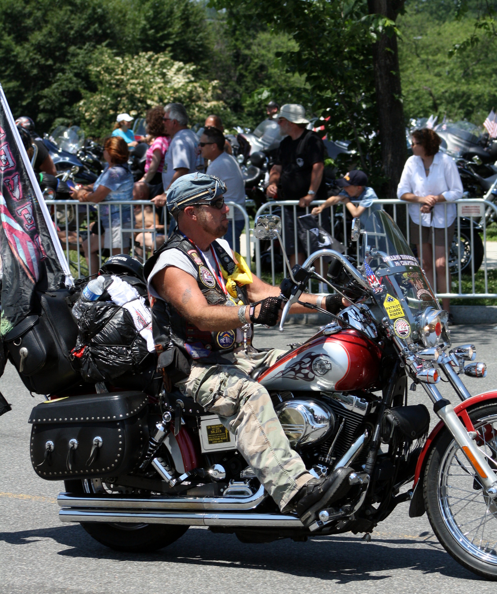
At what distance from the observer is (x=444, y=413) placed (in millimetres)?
6176

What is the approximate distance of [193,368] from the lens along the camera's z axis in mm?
6883

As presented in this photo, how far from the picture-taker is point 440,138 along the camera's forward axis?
16859 mm

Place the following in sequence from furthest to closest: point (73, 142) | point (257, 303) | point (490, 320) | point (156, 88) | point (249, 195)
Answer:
point (156, 88)
point (73, 142)
point (249, 195)
point (490, 320)
point (257, 303)

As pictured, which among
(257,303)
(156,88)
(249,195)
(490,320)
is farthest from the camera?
(156,88)

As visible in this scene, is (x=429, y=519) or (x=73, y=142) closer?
(x=429, y=519)

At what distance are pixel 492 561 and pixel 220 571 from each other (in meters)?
1.32

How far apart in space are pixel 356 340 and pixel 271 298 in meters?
0.53

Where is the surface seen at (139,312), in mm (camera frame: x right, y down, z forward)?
(-493, 69, 7293)

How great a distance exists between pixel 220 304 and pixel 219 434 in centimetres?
57

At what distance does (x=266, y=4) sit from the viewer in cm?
1948

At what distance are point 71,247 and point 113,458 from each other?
44.0 feet

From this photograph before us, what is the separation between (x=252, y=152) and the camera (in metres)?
29.2

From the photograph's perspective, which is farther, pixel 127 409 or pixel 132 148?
pixel 132 148

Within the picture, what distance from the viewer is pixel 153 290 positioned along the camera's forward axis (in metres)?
7.00

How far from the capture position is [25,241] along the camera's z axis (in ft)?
26.9

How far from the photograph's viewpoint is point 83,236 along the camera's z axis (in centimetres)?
1983

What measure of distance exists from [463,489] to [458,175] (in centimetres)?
1006

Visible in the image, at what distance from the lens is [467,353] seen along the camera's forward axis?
628 cm

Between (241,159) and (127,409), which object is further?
(241,159)

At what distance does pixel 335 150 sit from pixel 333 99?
181 centimetres

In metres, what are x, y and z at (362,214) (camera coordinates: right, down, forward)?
(1.22, -0.89, 17.22)

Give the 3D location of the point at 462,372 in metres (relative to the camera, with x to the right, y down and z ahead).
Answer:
(0.85, 0.30, 6.43)
